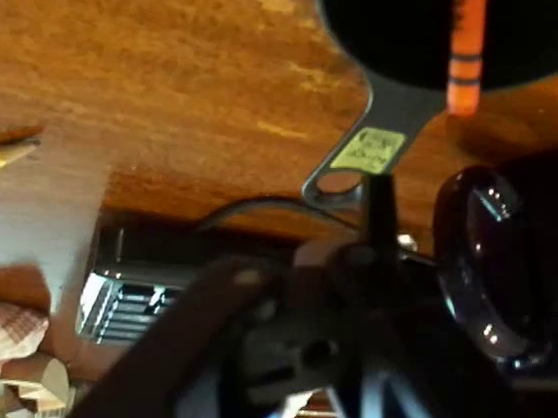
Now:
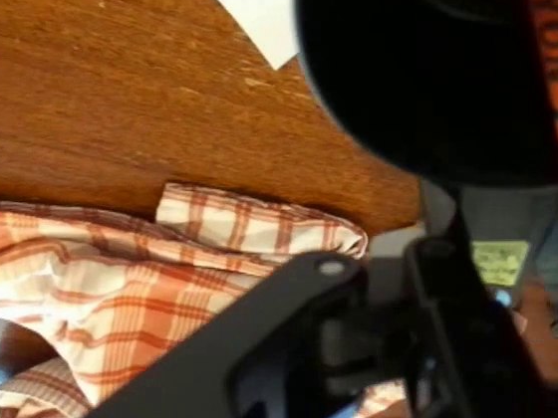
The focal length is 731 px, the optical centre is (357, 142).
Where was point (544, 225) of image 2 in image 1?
on the gripper
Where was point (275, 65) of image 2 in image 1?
out of view
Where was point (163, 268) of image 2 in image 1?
out of view
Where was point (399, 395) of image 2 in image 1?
out of view
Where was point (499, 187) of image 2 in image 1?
moved
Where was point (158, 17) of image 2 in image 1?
out of view
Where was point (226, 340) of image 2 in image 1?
on the gripper
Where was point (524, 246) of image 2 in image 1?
moved
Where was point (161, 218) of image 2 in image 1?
out of view
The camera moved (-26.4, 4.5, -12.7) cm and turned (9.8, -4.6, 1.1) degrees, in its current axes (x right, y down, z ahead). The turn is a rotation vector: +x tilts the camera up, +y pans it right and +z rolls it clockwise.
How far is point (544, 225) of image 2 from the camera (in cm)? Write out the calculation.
Match in image 1: it moves with the camera, so can't triangulate
Estimated depth ≈ 15.6 cm
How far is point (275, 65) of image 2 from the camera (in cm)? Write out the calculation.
Match in image 1: out of view, so can't triangulate
Estimated depth ≈ 36.1 cm
